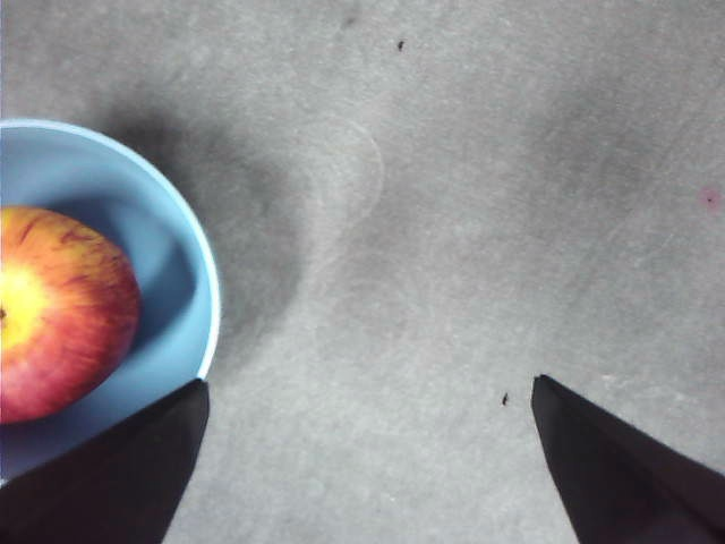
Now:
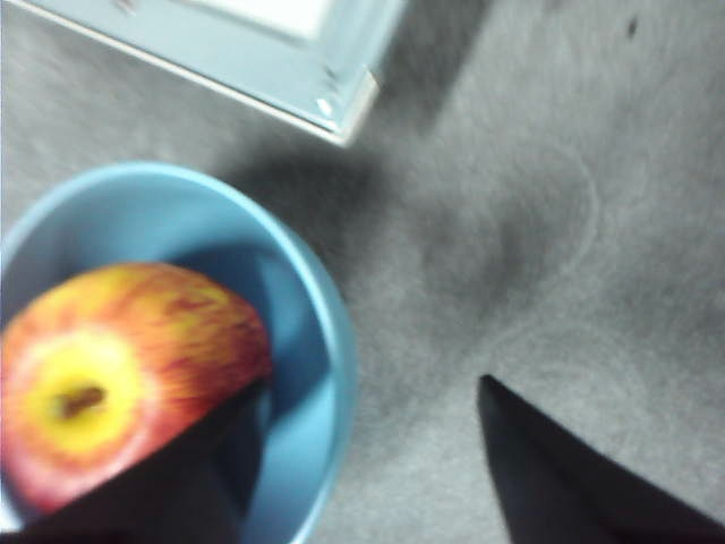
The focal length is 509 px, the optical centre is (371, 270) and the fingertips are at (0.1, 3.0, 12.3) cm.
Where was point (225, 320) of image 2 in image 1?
[107, 252]
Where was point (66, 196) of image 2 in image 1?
out of view
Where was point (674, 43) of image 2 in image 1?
[426, 59]
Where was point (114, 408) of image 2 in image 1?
[23, 317]
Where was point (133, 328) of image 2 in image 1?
[34, 252]
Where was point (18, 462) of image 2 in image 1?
out of view
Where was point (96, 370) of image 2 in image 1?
[6, 286]
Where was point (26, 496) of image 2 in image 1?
out of view
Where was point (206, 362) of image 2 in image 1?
[97, 280]
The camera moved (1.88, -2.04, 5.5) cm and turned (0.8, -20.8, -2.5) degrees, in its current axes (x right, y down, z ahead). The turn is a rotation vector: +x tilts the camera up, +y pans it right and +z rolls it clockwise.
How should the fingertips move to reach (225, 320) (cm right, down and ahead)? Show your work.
In image 1: (107, 252)
Lens distortion: small
Without the rotation = (107, 252) rotated by (-0.8, 20.8, 2.5) degrees = (313, 254)
Shift in x = 313 - 225 = 88 px
Pixels from centre = 313 - 371 = -58 px
Depth = (focal length · move right - pixels from centre · move ahead) / shift = (509 · 1.88 - (-58) · 5.5) / 88 = (956.92 - (-319)) / 88 = 1275.92 / 88 = 14.5 cm
Right of the camera = (x - centre x) · depth / focal length = (225 - 371) · 14.5 / 509 = -4.2 cm
Down from the camera = (y - centre y) · depth / focal length = (320 - 270) · 14.5 / 509 = 1.4 cm
From the fingertips = (right, down, depth) - fingertips = (-4.2, 1.4, 14.5) - (0.1, 3.0, 12.3) = (-4.3, -1.6, 2.2) cm
Would the fingertips close on that exact spot? no
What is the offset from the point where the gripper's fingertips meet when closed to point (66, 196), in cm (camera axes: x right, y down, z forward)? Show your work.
In image 1: out of view, so can't triangulate
Depth by eye ≈ 14.6 cm
Right of the camera = (x - centre x) · depth / focal length = (66 - 371) · 14.6 / 509 = -8.7 cm
Down from the camera = (y - centre y) · depth / focal length = (196 - 270) · 14.6 / 509 = -2.1 cm
From the fingertips = (right, down, depth) - fingertips = (-8.7, -2.1, 14.6) - (0.1, 3.0, 12.3) = (-8.8, -5.1, 2.3) cm
Would the fingertips close on that exact spot? no
